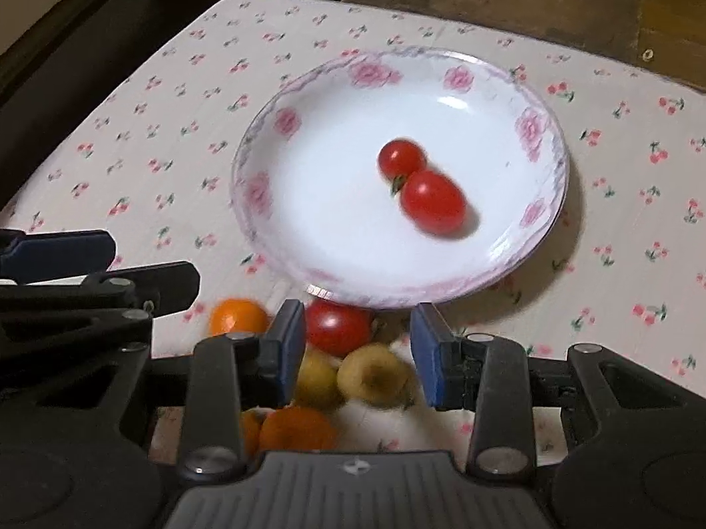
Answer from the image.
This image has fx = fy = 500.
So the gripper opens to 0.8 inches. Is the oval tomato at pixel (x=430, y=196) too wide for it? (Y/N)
Y
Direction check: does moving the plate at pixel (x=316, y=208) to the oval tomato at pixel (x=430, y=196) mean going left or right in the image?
right
